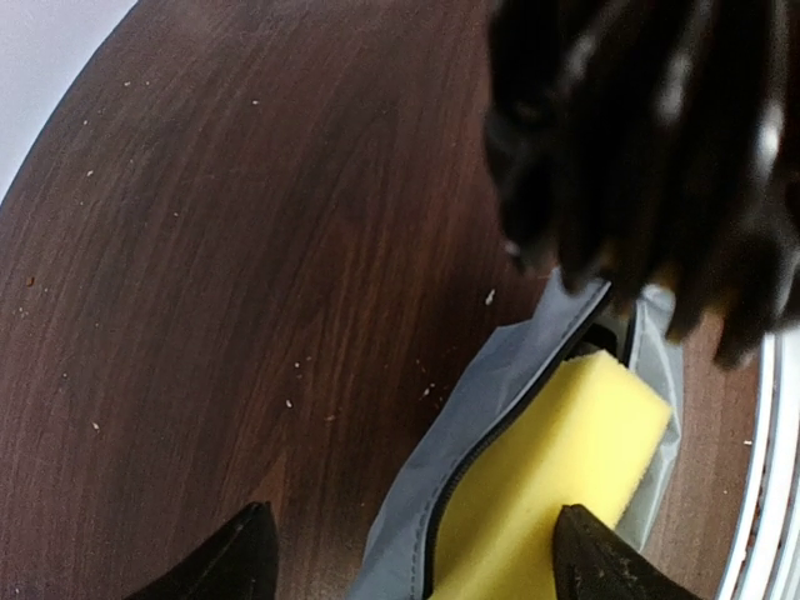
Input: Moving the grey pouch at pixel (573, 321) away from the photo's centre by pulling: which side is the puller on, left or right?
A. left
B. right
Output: B. right
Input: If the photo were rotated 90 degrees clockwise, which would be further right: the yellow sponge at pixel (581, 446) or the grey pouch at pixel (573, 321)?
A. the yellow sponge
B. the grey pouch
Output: B. the grey pouch
